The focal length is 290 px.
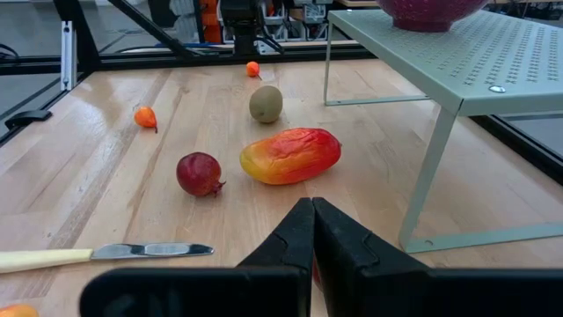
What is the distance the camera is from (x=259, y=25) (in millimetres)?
677

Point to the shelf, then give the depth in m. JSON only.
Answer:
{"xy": [457, 53], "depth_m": 0.250}

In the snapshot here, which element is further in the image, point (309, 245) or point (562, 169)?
point (562, 169)

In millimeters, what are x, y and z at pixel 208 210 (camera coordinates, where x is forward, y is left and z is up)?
(310, 82, -56)

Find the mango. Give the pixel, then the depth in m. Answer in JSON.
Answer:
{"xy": [290, 156], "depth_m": 0.319}

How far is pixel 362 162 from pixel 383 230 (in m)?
0.11

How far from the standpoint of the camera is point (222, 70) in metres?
0.67

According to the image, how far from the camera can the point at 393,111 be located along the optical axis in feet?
1.63

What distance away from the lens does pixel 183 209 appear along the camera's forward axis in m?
0.31

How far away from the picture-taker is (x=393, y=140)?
420mm

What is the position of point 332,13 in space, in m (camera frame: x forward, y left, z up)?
(0.405, -0.070, 0.209)

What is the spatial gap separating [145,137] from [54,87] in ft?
1.14

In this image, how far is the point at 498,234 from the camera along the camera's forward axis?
0.917ft

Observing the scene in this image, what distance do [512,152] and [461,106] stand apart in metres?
0.30

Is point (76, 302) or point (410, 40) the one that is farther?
point (410, 40)

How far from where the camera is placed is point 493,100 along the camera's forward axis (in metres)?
0.18

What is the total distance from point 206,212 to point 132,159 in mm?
157

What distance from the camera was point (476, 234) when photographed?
280 millimetres

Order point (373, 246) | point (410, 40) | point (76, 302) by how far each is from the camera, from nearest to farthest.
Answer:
point (373, 246), point (76, 302), point (410, 40)
